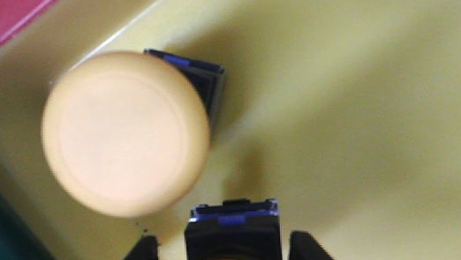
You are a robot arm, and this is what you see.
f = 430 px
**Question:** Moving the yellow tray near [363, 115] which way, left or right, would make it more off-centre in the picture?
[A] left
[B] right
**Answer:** [B]

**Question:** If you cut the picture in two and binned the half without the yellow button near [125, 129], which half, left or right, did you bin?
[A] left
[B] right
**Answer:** [B]

